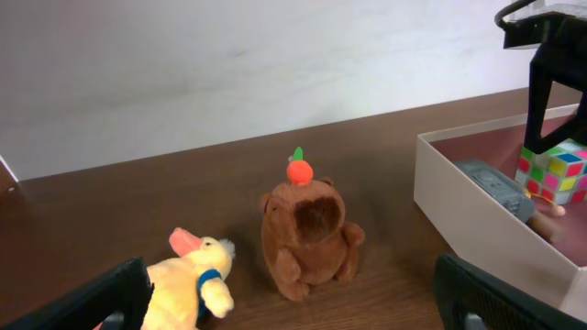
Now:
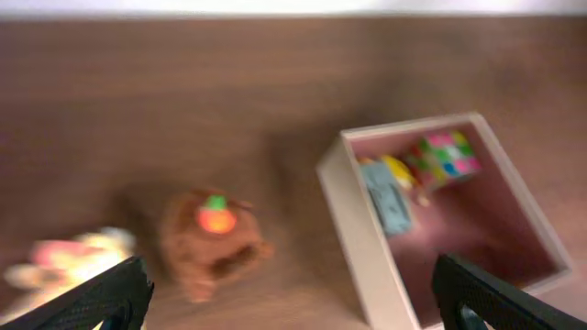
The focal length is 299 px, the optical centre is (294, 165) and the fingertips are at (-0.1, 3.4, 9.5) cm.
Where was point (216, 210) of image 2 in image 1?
[297, 161]
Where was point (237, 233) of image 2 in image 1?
[315, 182]
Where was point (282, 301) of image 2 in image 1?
[390, 315]
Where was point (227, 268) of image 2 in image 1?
[312, 219]
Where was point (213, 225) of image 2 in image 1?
[294, 172]
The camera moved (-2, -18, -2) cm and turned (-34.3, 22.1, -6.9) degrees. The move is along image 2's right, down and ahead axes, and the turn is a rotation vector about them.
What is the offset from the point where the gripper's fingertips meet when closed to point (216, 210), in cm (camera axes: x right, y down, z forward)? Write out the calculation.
In image 1: (297, 161)
Lens distortion: small
With the camera's turn undone = (297, 161) rotated by (34.3, -22.1, 6.9) degrees = (173, -65)
Disparity in y = -65 - 210 = -275 px
Pixels from centre = -65 - 165 = -230 px
Depth = (focal length * move down - pixels from centre * move ahead) / disparity = (299 * (-18) - (-230) * (-2)) / (-275) = (-5382 - 460) / (-275) = -5842 / (-275) = 21.2 cm
Right of the camera = (x - centre x) * depth / focal length = (216 - 294) * 21.2 / 299 = -5.5 cm
Down from the camera = (y - centre y) * depth / focal length = (210 - 165) * 21.2 / 299 = 3.2 cm
From the fingertips = (right, down, depth) - fingertips = (-5.5, 3.2, 21.2) - (-0.1, 3.4, 9.5) = (-5.4, -0.2, 11.7) cm
Would the fingertips close on that exact spot? no
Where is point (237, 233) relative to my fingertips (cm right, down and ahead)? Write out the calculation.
In image 1: (315, 182)
Lens distortion: small
With the camera's turn undone = (315, 182) rotated by (34.3, -22.1, 6.9) degrees = (196, -27)
Disparity in y = -27 - 233 = -260 px
Pixels from centre = -27 - 165 = -192 px
Depth = (focal length * move down - pixels from centre * move ahead) / disparity = (299 * (-18) - (-192) * (-2)) / (-260) = (-5382 - 384) / (-260) = -5766 / (-260) = 22.2 cm
Right of the camera = (x - centre x) * depth / focal length = (237 - 294) * 22.2 / 299 = -4.2 cm
Down from the camera = (y - centre y) * depth / focal length = (233 - 165) * 22.2 / 299 = 5.0 cm
From the fingertips = (right, down, depth) - fingertips = (-4.2, 5.0, 22.2) - (-0.1, 3.4, 9.5) = (-4.1, 1.6, 12.7) cm
Would the fingertips close on that exact spot? no
